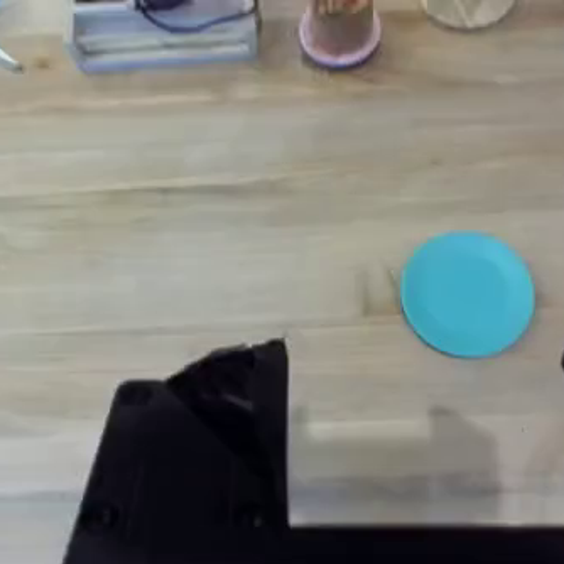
1. What's the turquoise plate's width, in mm? No need to be exact.
114 mm.
